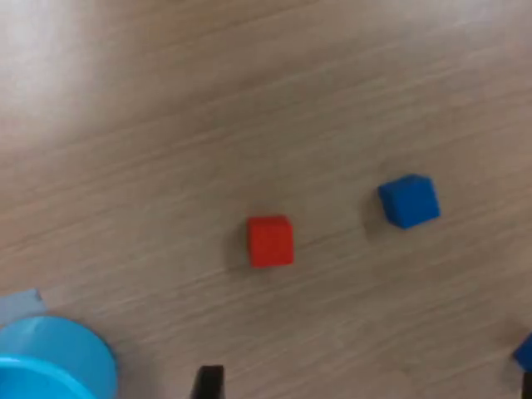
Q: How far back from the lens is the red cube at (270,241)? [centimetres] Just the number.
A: 30.1
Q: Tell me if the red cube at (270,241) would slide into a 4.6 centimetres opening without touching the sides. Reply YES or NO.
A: YES
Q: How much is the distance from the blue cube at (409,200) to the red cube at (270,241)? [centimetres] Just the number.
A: 8.9
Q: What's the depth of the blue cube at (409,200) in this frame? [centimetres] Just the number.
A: 31.3
